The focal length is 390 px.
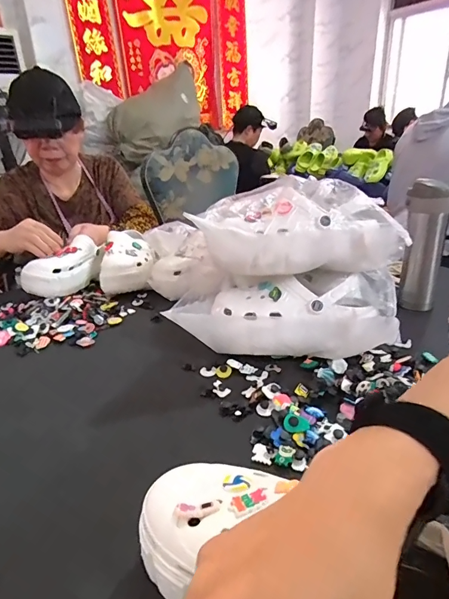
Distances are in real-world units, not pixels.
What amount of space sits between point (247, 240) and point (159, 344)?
25.0 centimetres

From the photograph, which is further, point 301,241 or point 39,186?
point 39,186

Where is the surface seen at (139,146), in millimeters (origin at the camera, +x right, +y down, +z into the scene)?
(-568, -1022, 2601)

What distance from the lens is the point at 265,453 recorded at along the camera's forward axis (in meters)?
0.427

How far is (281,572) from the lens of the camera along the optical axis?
15.8 cm

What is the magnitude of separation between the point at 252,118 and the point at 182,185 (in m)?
0.974

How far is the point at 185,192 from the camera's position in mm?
1577

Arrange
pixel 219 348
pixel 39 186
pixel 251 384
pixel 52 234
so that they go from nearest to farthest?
pixel 251 384, pixel 219 348, pixel 52 234, pixel 39 186

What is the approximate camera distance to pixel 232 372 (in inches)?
22.44

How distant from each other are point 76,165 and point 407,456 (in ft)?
3.543

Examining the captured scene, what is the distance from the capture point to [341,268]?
56.1 centimetres

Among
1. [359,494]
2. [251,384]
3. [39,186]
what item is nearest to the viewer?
[359,494]

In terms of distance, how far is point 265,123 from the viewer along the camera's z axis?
91.13 inches

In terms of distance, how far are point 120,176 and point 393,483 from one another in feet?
3.668

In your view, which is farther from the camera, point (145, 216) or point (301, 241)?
point (145, 216)

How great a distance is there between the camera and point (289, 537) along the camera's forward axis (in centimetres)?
16.9

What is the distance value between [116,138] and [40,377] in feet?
7.813

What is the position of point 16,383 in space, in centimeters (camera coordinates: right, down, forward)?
(-32.2, 13.0, 60.4)

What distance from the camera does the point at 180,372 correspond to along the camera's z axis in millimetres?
586

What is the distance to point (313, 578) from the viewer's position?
0.156 m

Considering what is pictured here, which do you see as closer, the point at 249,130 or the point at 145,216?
the point at 145,216

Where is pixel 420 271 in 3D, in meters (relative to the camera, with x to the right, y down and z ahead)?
(0.353, -0.050, 0.701)

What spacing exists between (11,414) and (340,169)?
2632 mm
